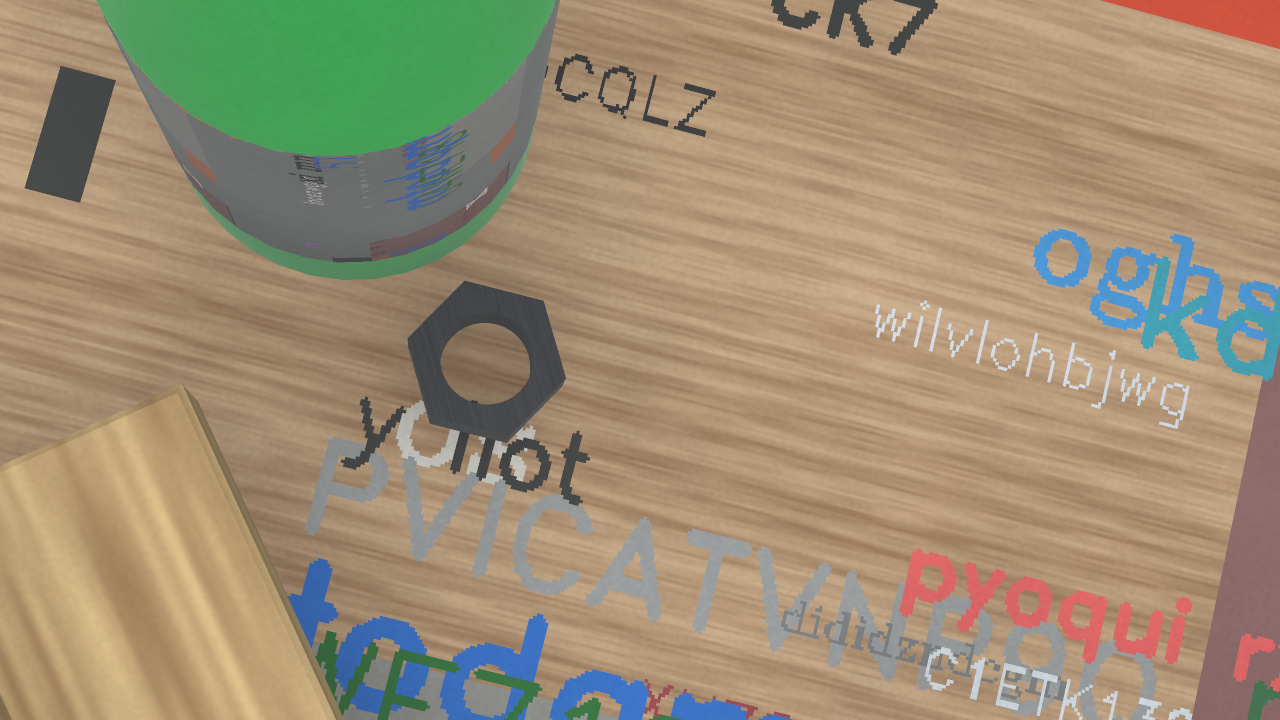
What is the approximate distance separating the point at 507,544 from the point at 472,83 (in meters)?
0.10

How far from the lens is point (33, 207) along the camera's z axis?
31.4 centimetres

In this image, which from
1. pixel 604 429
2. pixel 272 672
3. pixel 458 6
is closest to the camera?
pixel 458 6

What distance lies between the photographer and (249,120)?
226 millimetres

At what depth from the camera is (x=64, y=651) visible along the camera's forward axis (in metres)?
0.28

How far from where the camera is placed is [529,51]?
24.0 centimetres

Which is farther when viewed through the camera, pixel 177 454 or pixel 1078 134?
pixel 1078 134

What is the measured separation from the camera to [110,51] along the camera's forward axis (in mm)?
317

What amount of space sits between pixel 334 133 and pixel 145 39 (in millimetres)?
21

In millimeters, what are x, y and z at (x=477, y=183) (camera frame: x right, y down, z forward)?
(-20, -22, 282)

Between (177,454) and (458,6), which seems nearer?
(458,6)

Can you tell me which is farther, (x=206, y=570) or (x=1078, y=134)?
(x=1078, y=134)

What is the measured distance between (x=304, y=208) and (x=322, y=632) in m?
0.07

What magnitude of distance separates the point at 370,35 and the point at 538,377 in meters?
0.10

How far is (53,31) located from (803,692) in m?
0.14

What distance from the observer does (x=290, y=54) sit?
0.21m

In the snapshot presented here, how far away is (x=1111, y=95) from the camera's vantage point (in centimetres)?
33.0

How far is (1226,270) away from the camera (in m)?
0.33

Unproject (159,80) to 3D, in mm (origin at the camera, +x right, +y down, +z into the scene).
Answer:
(-49, -29, 230)

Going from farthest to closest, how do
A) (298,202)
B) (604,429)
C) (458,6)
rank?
(604,429), (298,202), (458,6)

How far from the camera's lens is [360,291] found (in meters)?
0.32

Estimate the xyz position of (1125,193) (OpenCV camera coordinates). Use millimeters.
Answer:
(71, -24, 329)

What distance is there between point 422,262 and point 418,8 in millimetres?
103
